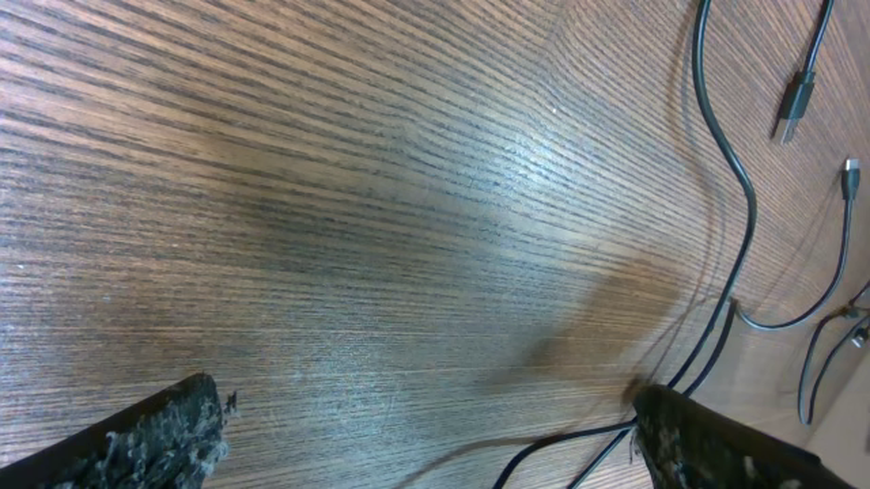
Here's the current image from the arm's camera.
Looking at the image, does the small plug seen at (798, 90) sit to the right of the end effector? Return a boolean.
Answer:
True
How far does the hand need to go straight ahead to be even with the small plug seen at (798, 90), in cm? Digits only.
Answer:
15.6
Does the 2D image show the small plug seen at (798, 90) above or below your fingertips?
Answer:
Above
